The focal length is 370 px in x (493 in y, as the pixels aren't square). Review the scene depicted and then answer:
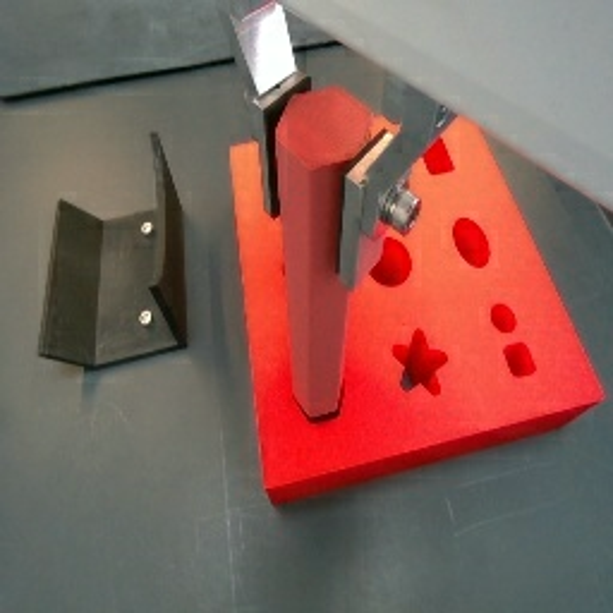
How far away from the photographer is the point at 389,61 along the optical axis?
77 mm

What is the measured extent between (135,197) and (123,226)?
0.034 metres

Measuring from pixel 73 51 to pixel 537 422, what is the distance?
551 millimetres

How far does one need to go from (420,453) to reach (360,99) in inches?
12.43

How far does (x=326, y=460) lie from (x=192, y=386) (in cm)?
12.9

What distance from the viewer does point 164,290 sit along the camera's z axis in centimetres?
27.0

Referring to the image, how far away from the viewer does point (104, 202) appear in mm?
381

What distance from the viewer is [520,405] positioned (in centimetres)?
24.3

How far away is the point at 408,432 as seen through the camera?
9.37 inches

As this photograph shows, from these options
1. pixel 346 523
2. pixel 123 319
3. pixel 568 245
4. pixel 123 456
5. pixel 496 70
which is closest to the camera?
pixel 496 70

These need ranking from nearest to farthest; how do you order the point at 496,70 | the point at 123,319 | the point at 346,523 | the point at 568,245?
the point at 496,70, the point at 346,523, the point at 123,319, the point at 568,245

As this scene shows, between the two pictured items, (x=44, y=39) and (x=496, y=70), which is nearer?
(x=496, y=70)

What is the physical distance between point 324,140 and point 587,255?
0.346 meters

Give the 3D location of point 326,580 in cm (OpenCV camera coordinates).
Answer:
(1.8, 13.9, 25.0)

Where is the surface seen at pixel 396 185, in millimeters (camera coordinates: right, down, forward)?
(28, -27, 109)

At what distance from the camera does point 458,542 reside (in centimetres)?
25.7

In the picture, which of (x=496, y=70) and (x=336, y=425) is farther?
(x=336, y=425)

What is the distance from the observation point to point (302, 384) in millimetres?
212

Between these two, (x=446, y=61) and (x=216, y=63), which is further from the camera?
(x=216, y=63)

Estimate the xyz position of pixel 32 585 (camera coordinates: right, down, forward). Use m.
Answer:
(-0.182, 0.143, 0.252)

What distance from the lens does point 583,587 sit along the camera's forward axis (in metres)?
0.246

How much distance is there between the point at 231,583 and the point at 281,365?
11.5cm

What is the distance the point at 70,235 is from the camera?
330 mm
